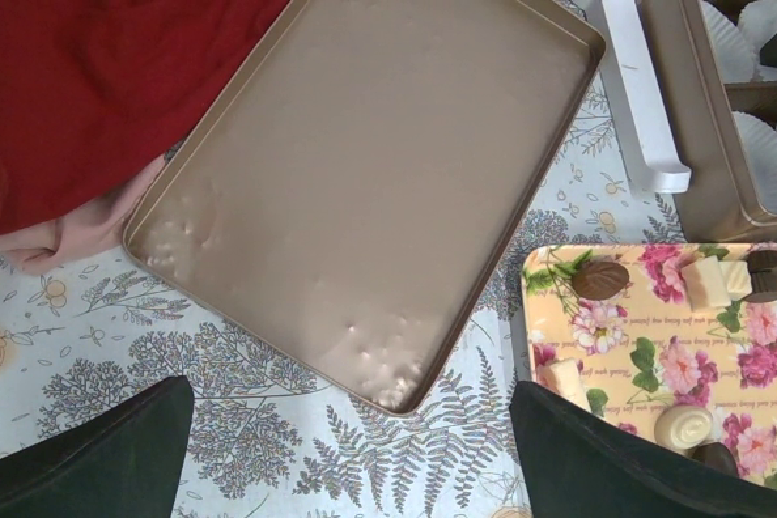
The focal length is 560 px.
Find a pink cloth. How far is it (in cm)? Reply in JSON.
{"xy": [52, 242], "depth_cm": 31.8}
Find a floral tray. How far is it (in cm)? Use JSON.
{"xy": [750, 360], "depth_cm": 38.9}
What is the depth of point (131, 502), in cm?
10.9
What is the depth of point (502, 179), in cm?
38.7
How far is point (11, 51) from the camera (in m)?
0.325
